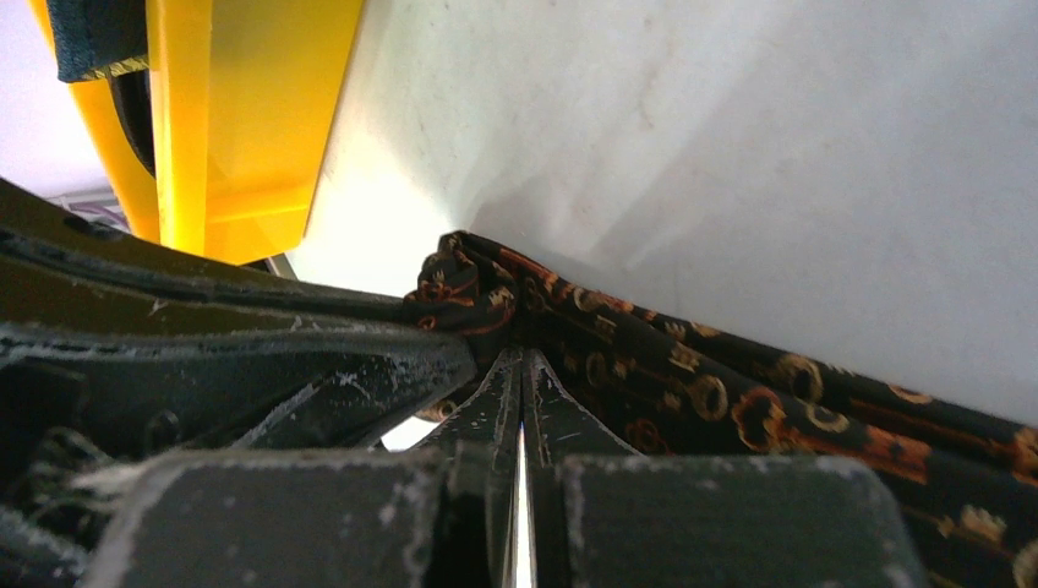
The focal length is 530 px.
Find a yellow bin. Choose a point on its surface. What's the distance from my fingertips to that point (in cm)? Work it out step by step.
Where the fingertips would meet: pixel (520, 358), depth ≈ 14.9 cm
Yellow bin: pixel (246, 55), depth ≈ 15.5 cm
Forward = object depth - fingertip depth = 15.5 - 14.9 = 0.6 cm
Right of the fingertips ≈ -8.1 cm
Down from the fingertips ≈ -8.9 cm
Distance = √(forward² + right² + down²) = √(0.6² + (-8.1)² + (-8.9)²) = 12.0 cm
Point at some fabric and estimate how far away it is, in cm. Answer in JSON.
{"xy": [693, 391], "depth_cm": 10.7}
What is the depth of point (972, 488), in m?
0.079
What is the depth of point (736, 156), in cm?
10.1
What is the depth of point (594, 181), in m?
0.126
